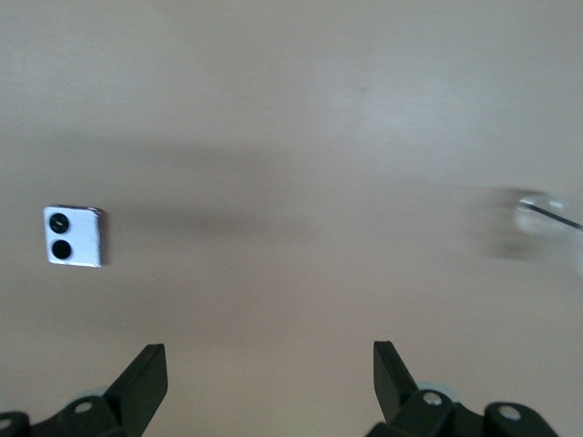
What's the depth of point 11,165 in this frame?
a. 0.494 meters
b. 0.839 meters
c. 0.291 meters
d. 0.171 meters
a
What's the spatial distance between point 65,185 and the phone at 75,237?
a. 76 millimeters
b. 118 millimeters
a
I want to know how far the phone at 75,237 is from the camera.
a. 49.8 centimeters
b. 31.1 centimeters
a
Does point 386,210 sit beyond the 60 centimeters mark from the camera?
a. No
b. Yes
a
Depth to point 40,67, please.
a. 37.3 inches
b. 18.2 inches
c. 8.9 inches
b
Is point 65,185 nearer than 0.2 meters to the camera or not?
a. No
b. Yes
a
